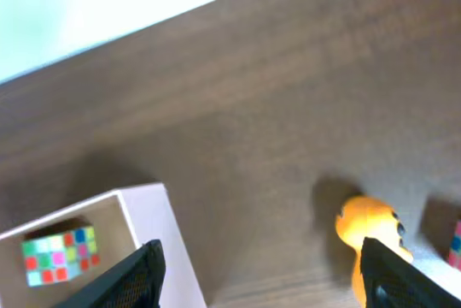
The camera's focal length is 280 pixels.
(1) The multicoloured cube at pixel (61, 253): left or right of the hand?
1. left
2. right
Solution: 1
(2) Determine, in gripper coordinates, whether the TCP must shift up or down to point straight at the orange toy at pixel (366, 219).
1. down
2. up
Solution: 1
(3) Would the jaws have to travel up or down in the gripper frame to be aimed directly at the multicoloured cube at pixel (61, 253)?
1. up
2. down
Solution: 2
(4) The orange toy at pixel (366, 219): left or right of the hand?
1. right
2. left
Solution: 1
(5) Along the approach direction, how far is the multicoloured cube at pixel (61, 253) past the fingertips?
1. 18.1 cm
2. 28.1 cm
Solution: 1
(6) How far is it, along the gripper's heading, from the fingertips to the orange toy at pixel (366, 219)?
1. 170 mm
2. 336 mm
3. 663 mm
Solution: 1
